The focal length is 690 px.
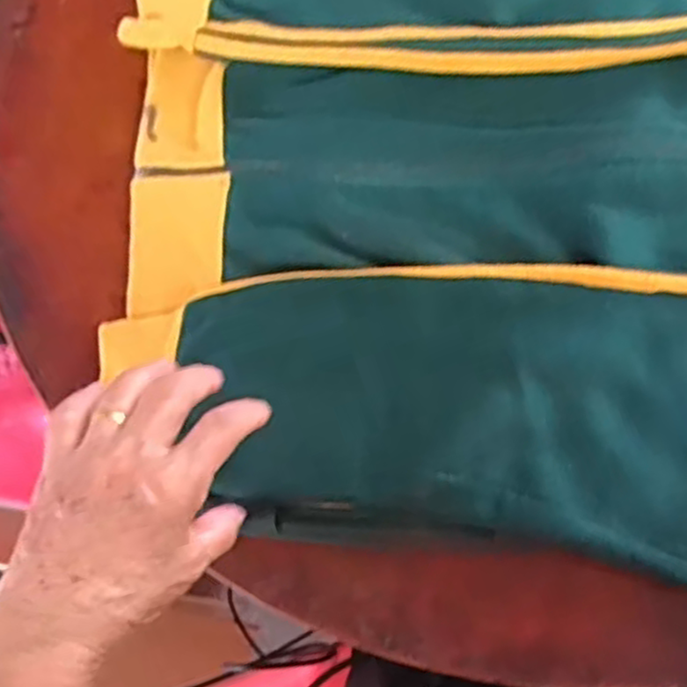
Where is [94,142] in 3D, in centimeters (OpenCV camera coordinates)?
(-14.7, -11.6, 52.0)

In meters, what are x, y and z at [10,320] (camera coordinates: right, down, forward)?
(-0.190, -0.003, 0.478)

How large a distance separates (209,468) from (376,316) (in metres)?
0.135

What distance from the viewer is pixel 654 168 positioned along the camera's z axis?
41.8 centimetres

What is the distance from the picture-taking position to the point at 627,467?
351 mm

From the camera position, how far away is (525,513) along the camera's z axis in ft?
1.140

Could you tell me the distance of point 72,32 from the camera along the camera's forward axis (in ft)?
1.828

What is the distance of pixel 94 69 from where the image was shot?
1.780ft

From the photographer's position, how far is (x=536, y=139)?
438 mm

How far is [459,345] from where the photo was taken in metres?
0.392

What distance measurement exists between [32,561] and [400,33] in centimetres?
36.8

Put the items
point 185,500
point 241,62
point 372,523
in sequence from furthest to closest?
point 241,62 > point 372,523 > point 185,500

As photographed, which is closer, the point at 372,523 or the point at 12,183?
the point at 372,523

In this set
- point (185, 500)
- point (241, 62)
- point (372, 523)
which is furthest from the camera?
point (241, 62)

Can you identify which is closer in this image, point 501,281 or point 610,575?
point 610,575

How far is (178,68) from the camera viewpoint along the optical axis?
1.707 feet

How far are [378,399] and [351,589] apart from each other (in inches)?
4.20

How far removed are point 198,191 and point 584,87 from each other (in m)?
0.244

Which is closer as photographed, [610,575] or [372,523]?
[610,575]

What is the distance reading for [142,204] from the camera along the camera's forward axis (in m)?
0.488

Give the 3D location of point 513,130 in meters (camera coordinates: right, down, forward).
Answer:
(0.109, -0.123, 0.444)

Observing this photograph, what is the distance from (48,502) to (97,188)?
0.798 feet

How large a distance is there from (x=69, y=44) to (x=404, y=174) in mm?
249
